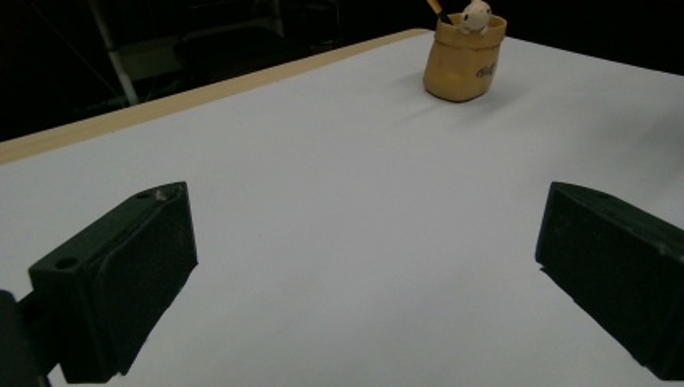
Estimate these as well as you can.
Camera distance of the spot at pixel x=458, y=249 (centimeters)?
Looks like 23 centimetres.

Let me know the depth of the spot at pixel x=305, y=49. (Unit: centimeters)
Depth: 124 centimetres.

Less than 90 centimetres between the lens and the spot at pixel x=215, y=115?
yes

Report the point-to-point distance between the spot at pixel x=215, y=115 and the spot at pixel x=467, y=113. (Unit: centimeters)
~28 centimetres

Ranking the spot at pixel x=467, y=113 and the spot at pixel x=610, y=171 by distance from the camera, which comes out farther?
The spot at pixel x=467, y=113 is further.

